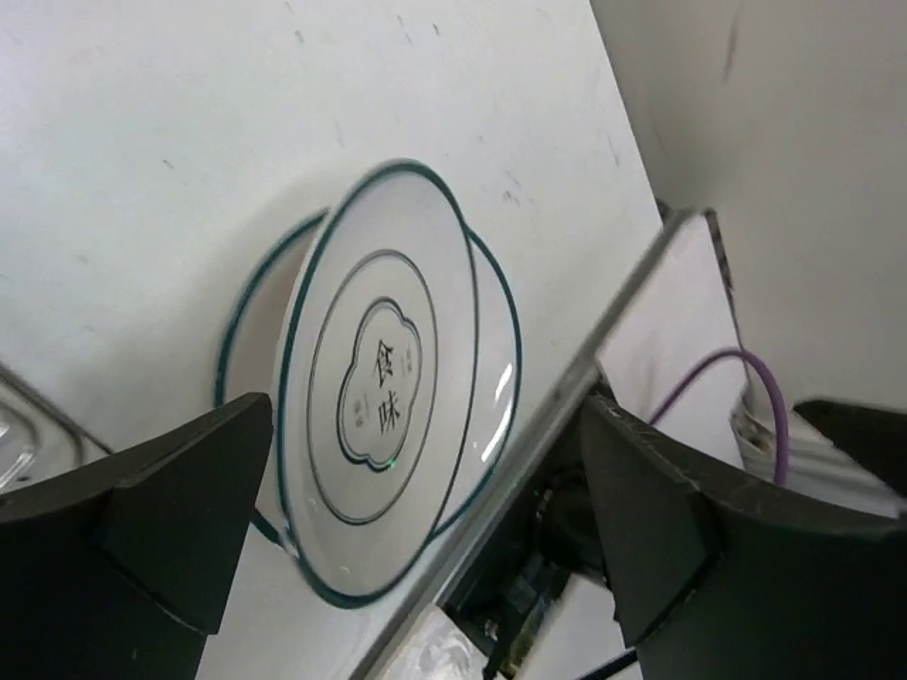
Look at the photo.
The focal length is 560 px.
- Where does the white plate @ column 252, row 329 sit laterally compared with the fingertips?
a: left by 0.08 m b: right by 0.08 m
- a
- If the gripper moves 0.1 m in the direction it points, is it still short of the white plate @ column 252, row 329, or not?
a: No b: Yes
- a
